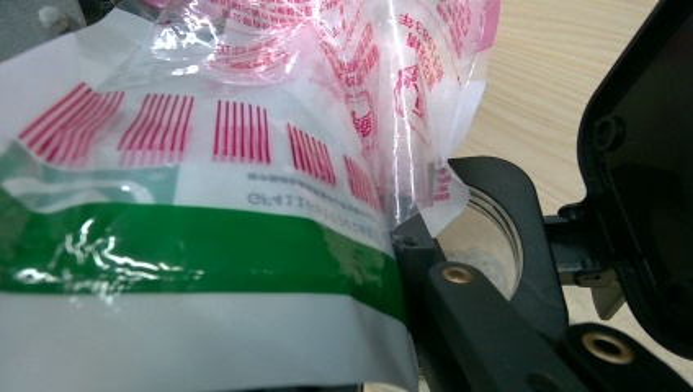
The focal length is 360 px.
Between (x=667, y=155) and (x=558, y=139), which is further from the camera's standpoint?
(x=558, y=139)

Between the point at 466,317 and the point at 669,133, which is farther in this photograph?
the point at 669,133

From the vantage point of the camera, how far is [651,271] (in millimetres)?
86

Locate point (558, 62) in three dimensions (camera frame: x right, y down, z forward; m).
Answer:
(0.157, -0.098, 0.261)

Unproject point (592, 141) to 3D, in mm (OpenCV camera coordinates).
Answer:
(75, -17, 108)

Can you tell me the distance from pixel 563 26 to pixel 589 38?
0.024 m

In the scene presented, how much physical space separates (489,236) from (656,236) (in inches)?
1.66

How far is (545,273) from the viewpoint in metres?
0.103

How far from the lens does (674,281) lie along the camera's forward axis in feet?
0.261

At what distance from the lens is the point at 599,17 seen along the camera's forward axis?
0.911 ft

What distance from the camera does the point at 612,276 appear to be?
0.330 feet

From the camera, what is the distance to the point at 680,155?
0.079 m

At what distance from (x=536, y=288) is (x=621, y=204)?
32mm

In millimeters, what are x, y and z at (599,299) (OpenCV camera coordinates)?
(100, 41, 139)

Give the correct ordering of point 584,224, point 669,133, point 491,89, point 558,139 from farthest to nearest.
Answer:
1. point 491,89
2. point 558,139
3. point 584,224
4. point 669,133

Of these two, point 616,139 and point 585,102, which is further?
point 585,102

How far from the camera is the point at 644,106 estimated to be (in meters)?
0.090

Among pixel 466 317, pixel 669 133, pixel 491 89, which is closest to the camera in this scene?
pixel 466 317

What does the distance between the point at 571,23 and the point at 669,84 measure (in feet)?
0.823

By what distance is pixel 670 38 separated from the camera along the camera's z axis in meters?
0.082

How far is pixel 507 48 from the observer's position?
0.284 m
